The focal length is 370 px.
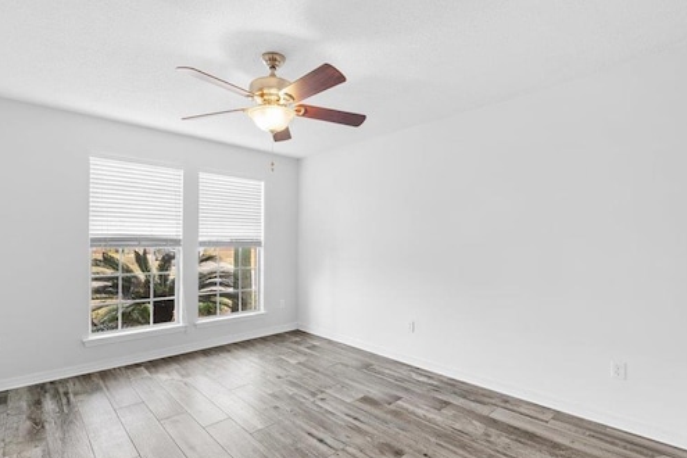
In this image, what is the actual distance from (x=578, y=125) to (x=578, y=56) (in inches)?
21.5

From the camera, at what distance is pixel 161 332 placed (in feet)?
13.3

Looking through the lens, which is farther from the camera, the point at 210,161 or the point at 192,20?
the point at 210,161

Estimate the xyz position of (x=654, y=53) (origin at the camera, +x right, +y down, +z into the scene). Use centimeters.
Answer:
(210, -119, 270)

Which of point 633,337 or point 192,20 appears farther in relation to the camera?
point 633,337

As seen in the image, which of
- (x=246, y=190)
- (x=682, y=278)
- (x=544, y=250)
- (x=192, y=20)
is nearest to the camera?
(x=192, y=20)

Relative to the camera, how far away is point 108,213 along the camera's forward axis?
3.78 metres

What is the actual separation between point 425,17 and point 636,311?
247 centimetres

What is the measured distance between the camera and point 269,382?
3.44 meters

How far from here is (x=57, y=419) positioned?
259cm

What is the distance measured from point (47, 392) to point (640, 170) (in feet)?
16.6

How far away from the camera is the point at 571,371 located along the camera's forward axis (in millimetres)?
3008

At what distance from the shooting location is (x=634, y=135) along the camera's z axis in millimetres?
2779

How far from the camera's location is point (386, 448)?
7.86 ft

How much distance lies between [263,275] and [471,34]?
391 cm

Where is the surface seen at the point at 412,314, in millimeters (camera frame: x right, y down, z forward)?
(751, 953, 4103)

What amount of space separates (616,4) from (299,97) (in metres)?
1.84

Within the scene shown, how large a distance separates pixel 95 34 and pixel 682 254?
403cm

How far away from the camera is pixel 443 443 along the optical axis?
2489 millimetres

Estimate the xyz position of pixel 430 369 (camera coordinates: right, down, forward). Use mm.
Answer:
(903, 1488, 3890)

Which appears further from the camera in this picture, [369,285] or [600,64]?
[369,285]

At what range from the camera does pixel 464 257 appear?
3686 millimetres

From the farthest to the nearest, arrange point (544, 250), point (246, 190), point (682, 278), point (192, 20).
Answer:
1. point (246, 190)
2. point (544, 250)
3. point (682, 278)
4. point (192, 20)
